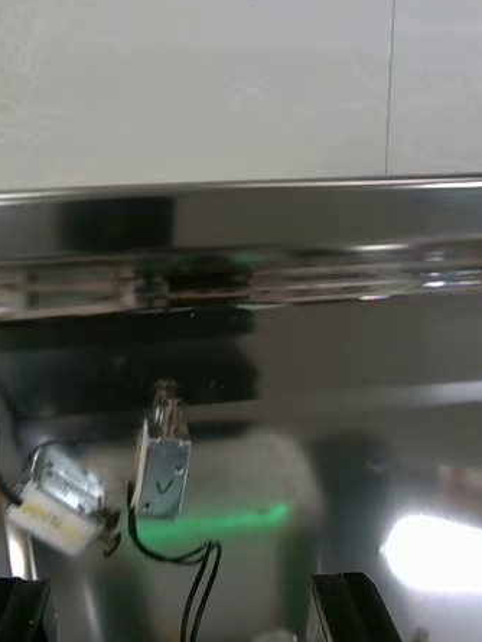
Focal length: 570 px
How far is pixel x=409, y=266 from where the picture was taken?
around 13.8 centimeters

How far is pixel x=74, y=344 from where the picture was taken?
around 12.8 centimeters

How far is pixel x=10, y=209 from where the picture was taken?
around 9.0 centimeters

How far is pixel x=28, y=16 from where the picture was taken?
around 11.3 centimeters

